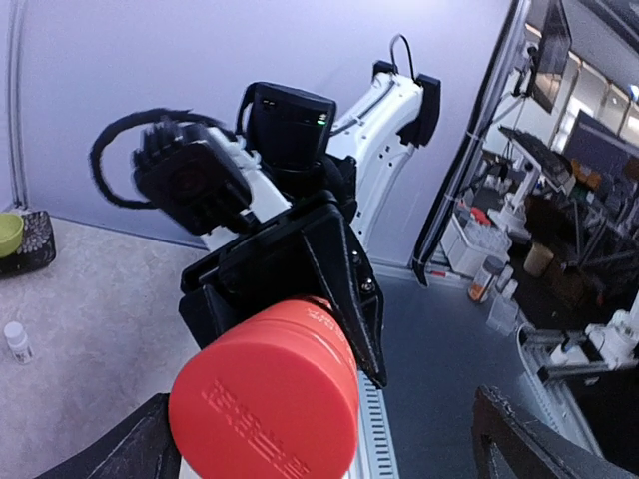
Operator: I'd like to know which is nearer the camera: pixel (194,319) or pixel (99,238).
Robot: pixel (194,319)
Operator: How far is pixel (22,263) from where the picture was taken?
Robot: 48.2 cm
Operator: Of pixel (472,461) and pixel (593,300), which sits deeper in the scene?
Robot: pixel (593,300)
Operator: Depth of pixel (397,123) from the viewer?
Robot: 39.6 cm
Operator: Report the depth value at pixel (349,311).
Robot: 14.2 cm
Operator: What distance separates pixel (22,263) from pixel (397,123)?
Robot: 66.7 cm
